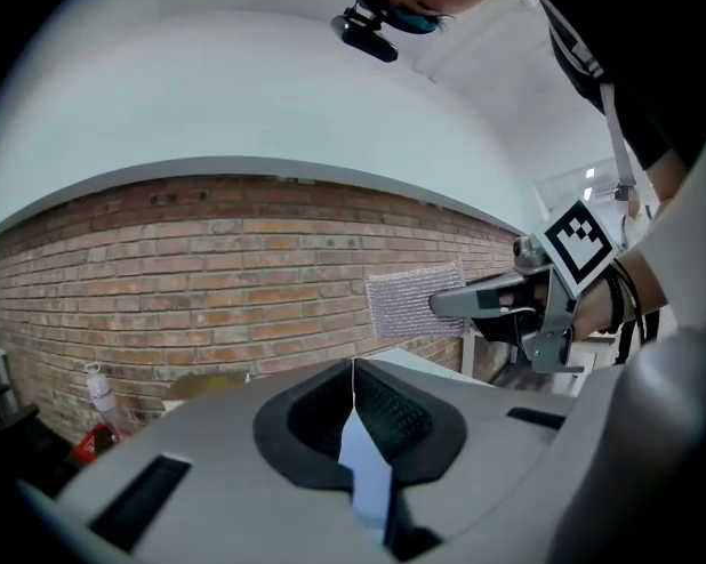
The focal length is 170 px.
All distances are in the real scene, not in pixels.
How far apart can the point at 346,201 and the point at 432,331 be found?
689 millimetres

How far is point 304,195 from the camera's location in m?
0.633

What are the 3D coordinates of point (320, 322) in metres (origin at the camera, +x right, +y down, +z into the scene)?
(-0.115, 0.144, 0.599)

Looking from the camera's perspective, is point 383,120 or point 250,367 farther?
point 383,120

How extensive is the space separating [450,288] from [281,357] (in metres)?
0.541

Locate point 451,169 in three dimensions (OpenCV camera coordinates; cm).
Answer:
(69.3, -78.5, 97.5)

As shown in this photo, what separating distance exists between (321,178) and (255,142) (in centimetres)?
25.9

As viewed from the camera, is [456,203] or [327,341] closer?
[327,341]

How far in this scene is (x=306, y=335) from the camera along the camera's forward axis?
0.570 m

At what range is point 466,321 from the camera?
0.167m

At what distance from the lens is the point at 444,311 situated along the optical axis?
0.171 m

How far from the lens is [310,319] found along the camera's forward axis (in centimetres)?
58.4

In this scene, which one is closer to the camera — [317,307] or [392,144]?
[317,307]

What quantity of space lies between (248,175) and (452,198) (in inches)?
42.53

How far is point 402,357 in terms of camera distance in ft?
2.175

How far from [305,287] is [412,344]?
0.572m

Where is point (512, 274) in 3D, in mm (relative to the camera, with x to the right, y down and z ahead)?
(154, -6, 132)

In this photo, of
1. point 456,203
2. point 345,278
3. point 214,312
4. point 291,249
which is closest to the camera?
point 214,312

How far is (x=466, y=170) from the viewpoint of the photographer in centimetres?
111.6

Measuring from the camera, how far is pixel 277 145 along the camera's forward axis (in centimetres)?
44.6

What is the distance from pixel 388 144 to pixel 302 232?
618 mm

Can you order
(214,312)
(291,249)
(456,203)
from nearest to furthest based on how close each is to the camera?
1. (214,312)
2. (291,249)
3. (456,203)

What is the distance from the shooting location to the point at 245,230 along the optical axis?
1.695 feet
